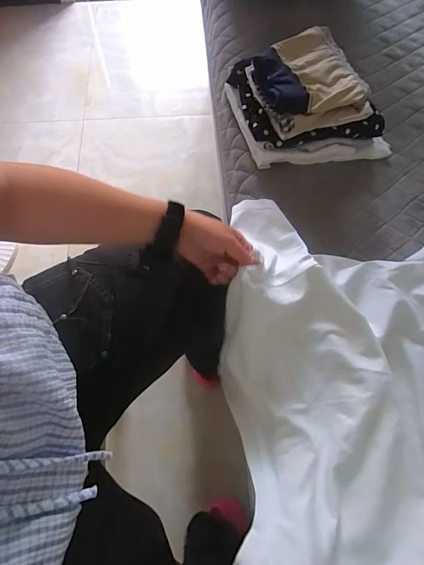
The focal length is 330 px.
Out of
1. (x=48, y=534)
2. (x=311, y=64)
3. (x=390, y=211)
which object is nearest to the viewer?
(x=48, y=534)

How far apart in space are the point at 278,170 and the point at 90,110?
1.038 metres

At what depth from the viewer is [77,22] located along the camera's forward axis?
1415mm

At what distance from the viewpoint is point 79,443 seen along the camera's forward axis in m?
0.279

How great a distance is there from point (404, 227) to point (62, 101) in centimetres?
134.0

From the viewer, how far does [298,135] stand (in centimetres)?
53.9

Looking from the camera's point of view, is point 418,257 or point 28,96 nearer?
point 418,257

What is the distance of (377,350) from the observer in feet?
1.515

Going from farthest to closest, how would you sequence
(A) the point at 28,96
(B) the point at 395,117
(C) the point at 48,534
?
1. (A) the point at 28,96
2. (B) the point at 395,117
3. (C) the point at 48,534

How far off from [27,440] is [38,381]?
0.134 feet

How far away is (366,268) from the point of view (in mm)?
522

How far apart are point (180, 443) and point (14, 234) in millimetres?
779

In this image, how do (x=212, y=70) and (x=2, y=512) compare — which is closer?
(x=2, y=512)

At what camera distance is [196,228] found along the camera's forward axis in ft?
1.295

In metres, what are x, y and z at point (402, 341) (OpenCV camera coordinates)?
(0.255, 0.072, 0.497)

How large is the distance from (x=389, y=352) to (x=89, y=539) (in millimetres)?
421

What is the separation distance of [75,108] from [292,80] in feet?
3.540

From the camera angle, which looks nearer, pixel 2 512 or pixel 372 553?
pixel 2 512

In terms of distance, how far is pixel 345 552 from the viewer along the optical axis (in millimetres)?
398

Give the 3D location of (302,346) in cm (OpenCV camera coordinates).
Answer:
(11.6, 7.7, 47.3)

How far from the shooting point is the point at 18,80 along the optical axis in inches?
51.24

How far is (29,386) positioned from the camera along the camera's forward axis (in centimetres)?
22.0

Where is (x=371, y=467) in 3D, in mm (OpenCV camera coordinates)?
(173, 199, 425)
